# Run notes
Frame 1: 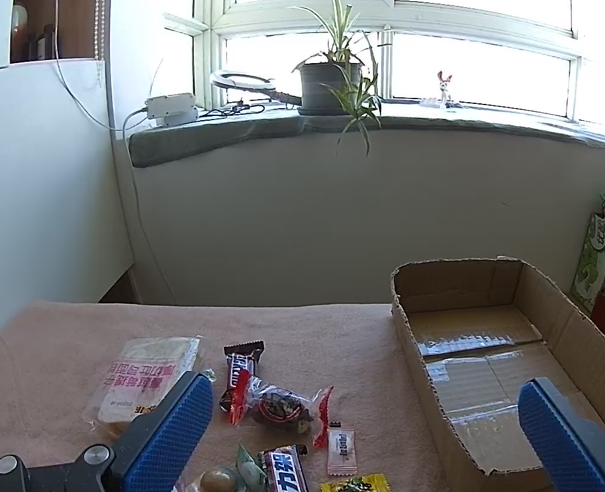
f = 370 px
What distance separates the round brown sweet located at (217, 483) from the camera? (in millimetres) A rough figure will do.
223

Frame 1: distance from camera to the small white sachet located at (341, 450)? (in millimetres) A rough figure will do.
248

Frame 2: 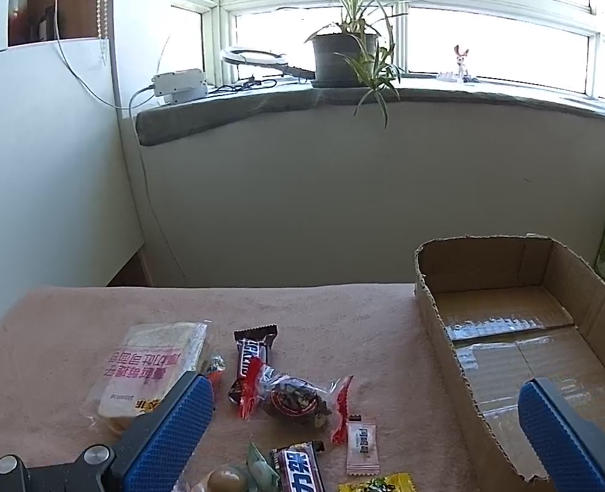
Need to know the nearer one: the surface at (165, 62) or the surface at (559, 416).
surface at (559, 416)

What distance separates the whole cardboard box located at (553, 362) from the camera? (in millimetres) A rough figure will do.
257

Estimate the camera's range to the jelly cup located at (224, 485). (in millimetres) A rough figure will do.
205

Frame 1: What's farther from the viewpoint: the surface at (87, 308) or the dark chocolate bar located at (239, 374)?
surface at (87, 308)

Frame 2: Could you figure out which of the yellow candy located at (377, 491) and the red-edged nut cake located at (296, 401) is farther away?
red-edged nut cake

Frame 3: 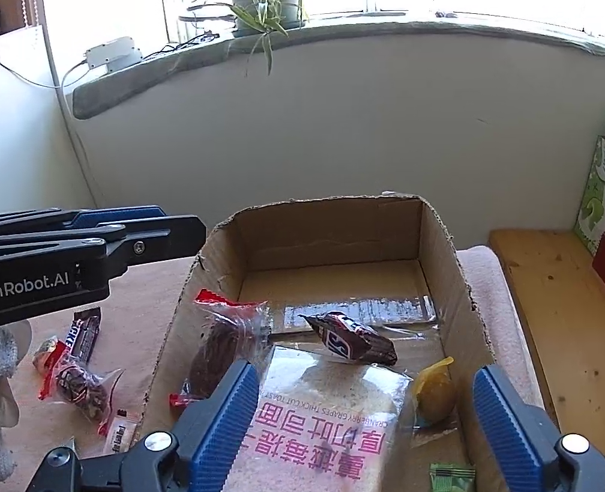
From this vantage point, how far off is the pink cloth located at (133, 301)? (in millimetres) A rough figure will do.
340

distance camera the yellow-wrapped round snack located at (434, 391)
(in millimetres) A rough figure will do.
180

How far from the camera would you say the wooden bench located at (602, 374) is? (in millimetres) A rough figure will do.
404

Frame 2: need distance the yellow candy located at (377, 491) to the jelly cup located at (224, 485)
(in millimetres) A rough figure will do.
101

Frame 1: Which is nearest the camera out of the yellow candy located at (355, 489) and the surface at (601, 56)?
yellow candy located at (355, 489)

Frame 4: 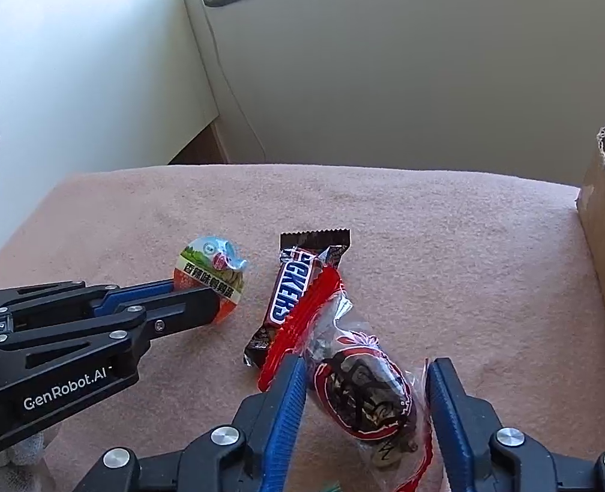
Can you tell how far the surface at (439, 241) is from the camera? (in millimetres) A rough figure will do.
201

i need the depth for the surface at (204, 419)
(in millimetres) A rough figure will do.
160

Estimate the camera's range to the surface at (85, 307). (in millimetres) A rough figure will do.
163

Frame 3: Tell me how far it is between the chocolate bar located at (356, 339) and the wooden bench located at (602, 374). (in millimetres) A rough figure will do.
501

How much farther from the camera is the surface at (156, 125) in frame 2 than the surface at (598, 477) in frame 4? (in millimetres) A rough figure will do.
703

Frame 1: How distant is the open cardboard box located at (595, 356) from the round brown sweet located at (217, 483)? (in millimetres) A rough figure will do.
334

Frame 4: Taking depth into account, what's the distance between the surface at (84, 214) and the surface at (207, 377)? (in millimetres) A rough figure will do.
266

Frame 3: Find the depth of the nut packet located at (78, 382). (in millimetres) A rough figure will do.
231

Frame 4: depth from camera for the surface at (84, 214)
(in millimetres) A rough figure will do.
341

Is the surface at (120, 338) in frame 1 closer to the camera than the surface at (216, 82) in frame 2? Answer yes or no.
yes

